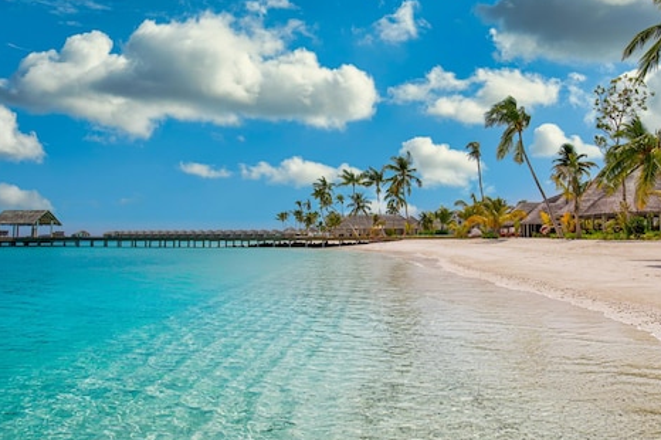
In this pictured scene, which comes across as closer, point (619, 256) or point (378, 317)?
point (378, 317)

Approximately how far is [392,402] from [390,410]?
0.22 metres

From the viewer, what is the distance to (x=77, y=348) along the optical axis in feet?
25.9

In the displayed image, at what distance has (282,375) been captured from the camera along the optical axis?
5.58m

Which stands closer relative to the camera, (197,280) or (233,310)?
(233,310)

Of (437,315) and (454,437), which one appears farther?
(437,315)

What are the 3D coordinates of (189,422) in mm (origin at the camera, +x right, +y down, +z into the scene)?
(-1147, 1659, 4350)

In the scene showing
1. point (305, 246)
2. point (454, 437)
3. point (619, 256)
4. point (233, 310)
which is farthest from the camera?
point (305, 246)

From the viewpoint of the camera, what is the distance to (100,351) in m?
7.60

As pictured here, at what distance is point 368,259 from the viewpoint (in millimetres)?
30806

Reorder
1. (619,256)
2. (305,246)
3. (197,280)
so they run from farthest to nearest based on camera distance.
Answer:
1. (305,246)
2. (197,280)
3. (619,256)

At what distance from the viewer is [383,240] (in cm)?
5871

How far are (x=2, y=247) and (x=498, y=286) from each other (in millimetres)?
77238

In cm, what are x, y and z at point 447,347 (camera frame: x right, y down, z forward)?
(148, 159, 636)

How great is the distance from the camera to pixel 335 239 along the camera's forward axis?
6080 cm

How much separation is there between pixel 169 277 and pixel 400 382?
59.5 ft

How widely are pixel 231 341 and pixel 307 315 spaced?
2171 millimetres

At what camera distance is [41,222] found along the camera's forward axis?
6633 centimetres

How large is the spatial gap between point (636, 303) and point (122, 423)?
27.0ft

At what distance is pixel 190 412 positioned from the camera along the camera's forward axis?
4.61 metres

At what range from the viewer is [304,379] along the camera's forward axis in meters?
5.36

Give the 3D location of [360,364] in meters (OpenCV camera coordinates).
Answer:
(0.36, 1.64, 5.85)

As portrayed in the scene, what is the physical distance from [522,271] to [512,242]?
694 inches
